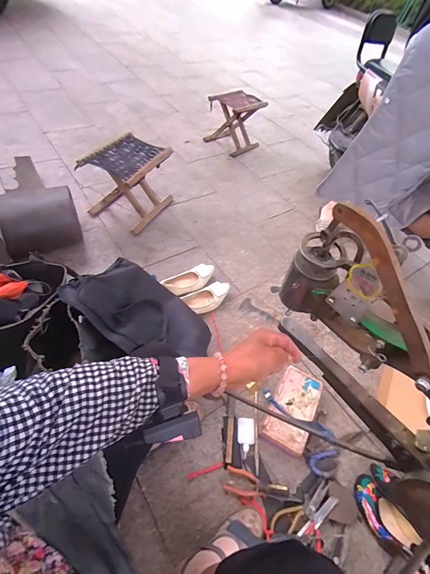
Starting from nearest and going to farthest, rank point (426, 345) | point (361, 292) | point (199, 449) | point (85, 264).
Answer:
1. point (426, 345)
2. point (361, 292)
3. point (199, 449)
4. point (85, 264)

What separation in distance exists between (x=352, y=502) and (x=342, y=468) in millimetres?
70

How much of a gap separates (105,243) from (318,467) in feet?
3.471

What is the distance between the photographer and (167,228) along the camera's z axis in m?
1.271

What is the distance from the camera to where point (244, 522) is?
646 mm

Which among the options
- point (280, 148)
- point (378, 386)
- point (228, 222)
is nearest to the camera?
point (378, 386)

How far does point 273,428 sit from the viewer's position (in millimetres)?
777

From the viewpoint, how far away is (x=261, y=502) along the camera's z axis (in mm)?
706

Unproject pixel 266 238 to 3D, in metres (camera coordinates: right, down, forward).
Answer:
(0.218, -0.206, 1.258)

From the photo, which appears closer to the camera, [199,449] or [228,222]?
[199,449]

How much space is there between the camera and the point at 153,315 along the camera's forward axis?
0.851 m

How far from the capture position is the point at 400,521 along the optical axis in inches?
27.31

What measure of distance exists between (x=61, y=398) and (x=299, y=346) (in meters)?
0.338

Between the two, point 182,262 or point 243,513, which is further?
point 182,262

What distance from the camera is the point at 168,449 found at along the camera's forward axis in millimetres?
761

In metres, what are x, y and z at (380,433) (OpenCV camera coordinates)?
(0.234, 0.207, 0.424)

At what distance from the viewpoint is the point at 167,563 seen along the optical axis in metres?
0.623

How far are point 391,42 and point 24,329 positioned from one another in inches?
66.07

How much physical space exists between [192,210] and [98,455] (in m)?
1.099

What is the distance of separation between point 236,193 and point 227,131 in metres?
0.461

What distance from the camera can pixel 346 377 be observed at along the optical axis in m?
0.445

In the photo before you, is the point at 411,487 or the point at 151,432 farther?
the point at 411,487

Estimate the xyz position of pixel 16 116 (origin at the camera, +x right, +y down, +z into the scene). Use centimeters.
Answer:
(-142.0, -121.8, 213.8)
